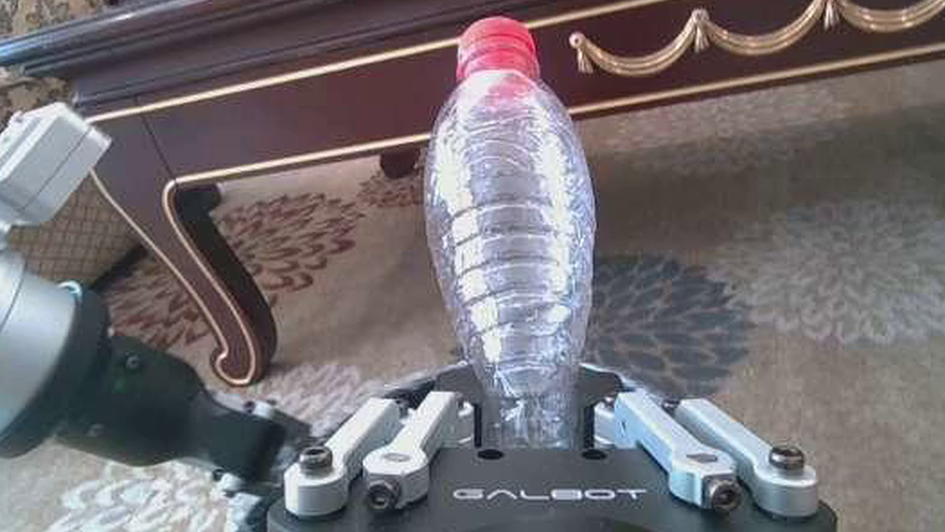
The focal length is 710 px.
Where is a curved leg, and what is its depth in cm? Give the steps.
Position in the image: (169, 220)
Edge pixels: (110, 121), (265, 366)
Size in the image = √((265 − 110)² + (366 − 121)²) = 290 px
Actual size ≈ 37.4 cm
Depth = focal length × actual size / size in the image = 710 × 37.4 / 290 = 91.6 cm
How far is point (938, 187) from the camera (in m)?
0.986
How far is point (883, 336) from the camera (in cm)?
75.6
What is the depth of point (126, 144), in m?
0.819
